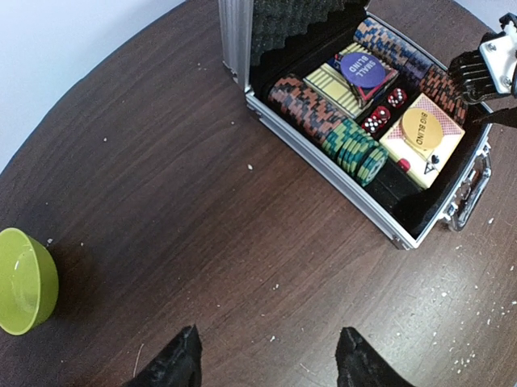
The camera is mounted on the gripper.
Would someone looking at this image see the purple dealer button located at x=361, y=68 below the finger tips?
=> No.
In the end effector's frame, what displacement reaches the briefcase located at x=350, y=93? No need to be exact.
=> Should be 0.08 m right, 0.08 m up and 0.21 m forward.
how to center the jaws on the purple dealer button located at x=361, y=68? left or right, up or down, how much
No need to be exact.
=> Shift it 0.09 m right and 0.11 m up.
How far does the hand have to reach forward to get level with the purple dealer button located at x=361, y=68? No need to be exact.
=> Something like 0.21 m.
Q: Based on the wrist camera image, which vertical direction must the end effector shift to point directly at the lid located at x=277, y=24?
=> Up, as the camera sees it.
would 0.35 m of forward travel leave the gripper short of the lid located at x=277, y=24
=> No
